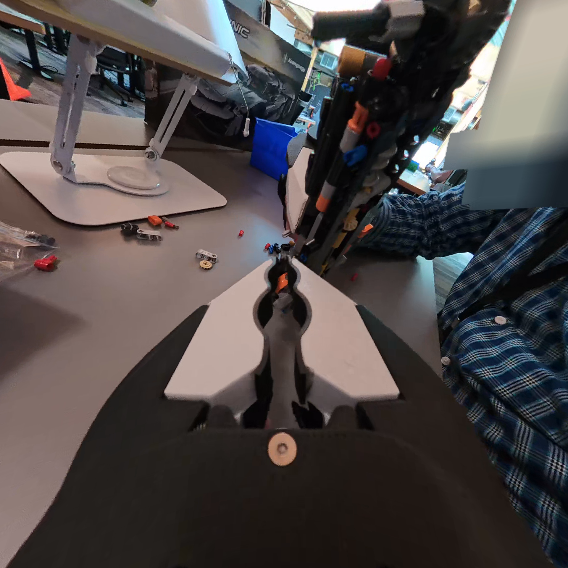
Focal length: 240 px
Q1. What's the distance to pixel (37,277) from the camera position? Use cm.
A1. 18.2 cm

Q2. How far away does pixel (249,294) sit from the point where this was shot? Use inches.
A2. 4.0 in

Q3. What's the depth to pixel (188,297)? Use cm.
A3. 22.2 cm

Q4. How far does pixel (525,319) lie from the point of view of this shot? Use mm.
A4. 250 mm

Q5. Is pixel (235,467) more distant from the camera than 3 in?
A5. no

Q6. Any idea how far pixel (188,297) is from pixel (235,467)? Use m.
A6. 0.194 m

